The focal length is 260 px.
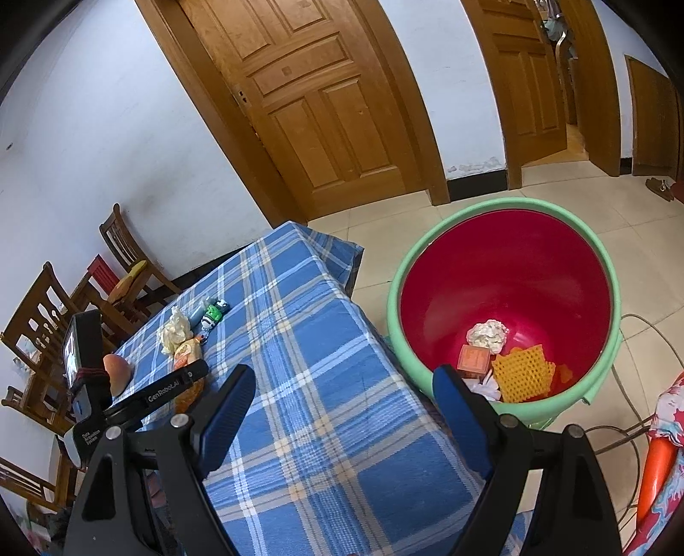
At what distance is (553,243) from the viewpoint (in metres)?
0.23

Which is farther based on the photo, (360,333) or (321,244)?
(321,244)

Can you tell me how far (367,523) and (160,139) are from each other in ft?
5.54

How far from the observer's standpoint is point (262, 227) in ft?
4.78

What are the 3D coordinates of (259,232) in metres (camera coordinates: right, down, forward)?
(-0.496, -0.390, 1.486)

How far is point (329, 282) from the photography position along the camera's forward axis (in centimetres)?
28.0

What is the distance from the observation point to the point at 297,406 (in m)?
0.19

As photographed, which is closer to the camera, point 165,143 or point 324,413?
point 324,413

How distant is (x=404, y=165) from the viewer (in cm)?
131.5

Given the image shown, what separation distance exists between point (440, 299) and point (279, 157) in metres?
1.40

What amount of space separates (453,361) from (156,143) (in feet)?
5.54

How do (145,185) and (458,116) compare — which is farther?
(145,185)

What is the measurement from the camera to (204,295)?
0.39 meters

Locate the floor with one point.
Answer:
[638,328]

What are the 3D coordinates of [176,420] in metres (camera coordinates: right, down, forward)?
(-0.055, 0.041, 0.068)

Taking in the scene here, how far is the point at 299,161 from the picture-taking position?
1369mm

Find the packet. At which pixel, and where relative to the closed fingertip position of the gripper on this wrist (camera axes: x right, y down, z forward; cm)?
(187, 352), offset (-18.5, 2.8, 13.9)

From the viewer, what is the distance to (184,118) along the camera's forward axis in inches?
36.47

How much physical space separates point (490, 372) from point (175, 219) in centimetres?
179.6
